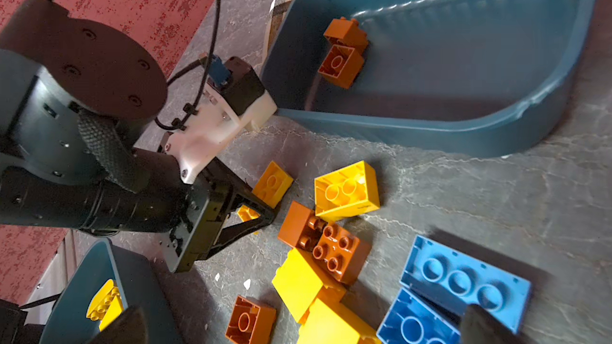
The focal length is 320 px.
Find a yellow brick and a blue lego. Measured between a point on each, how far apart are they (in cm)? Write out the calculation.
Yellow brick: pixel (339, 343), depth ≈ 19.6 cm
Blue lego: pixel (456, 281), depth ≈ 19.0 cm
Gap in the image plane ≈ 7.9 cm
Depth gap = 19.6 − 19.0 = 0.6 cm
Total distance = √(gap in the image plane² + depth gap²) = √(7.9² + 0.6²) = 7.9 cm
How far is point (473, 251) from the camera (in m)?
0.197
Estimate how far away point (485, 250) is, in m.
0.193
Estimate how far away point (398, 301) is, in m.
0.193
